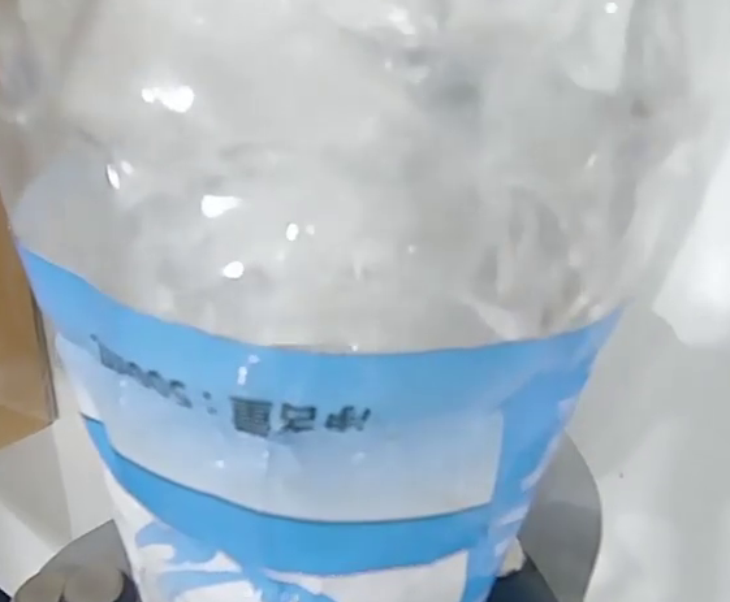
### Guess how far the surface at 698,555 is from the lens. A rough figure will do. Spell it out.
Thirteen centimetres.

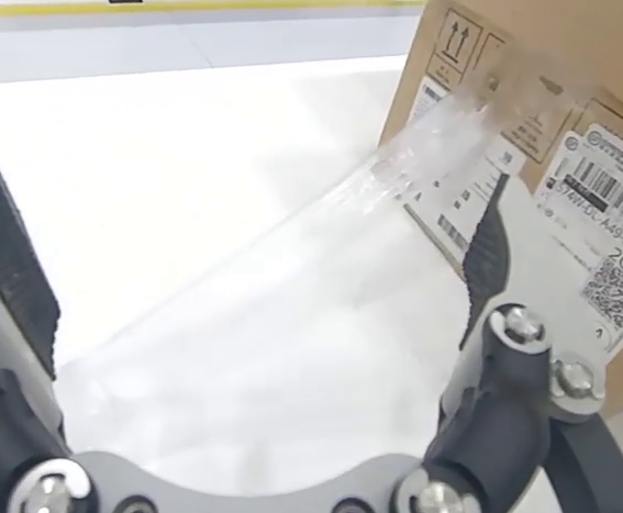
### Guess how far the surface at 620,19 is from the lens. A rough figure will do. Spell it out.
Twenty-two centimetres.

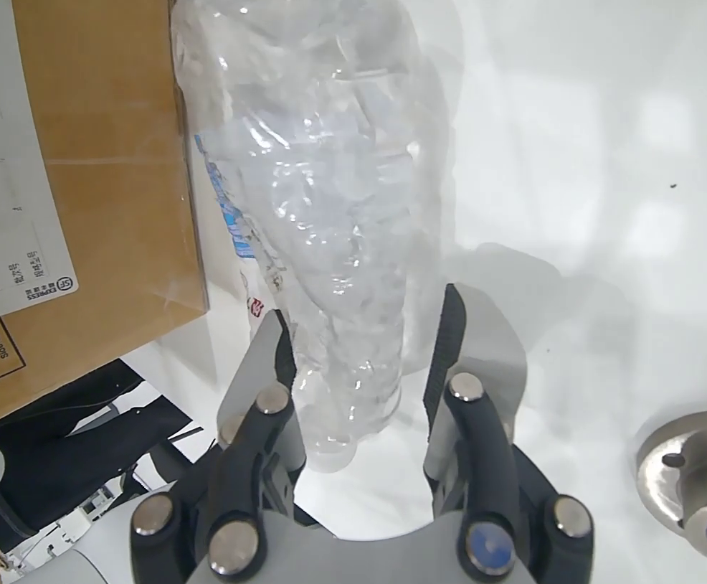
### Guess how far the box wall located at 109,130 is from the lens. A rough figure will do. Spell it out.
Seventeen centimetres.

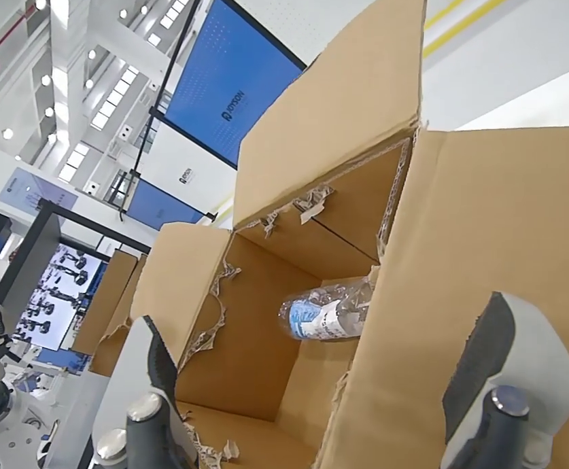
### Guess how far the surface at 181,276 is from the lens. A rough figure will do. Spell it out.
Forty-seven centimetres.

